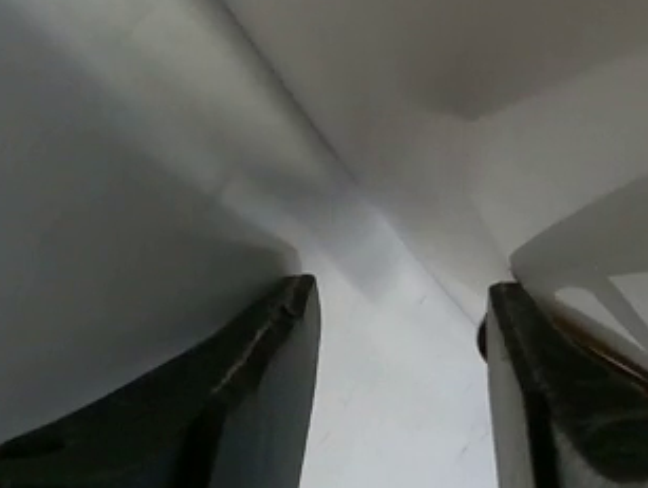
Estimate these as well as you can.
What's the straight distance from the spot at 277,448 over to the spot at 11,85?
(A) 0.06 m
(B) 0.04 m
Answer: (A) 0.06 m
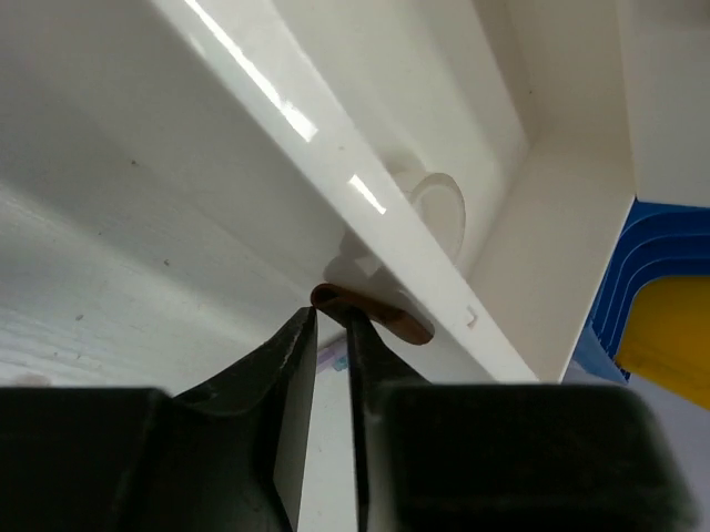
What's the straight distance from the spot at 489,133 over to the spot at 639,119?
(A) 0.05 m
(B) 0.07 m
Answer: (B) 0.07 m
